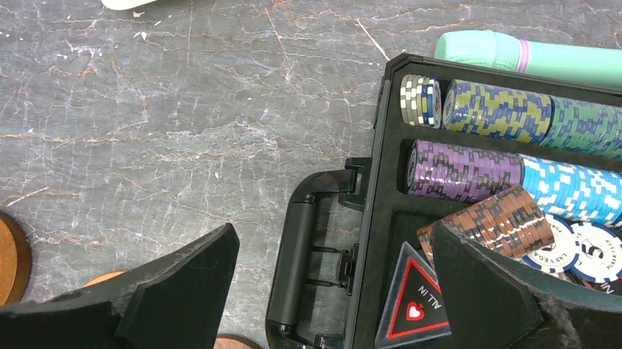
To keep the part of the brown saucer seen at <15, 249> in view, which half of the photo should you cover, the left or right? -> right
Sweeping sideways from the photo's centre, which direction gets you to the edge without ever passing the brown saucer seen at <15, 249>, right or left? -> right
